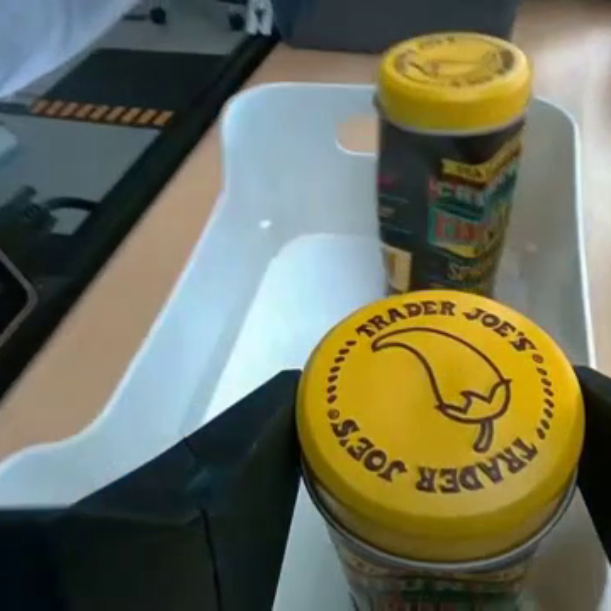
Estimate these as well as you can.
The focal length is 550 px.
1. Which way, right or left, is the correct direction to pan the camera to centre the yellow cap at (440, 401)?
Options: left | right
right
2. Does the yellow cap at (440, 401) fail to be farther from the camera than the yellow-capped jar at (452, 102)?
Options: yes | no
yes
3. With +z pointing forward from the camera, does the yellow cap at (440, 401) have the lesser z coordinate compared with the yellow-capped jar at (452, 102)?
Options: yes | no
yes
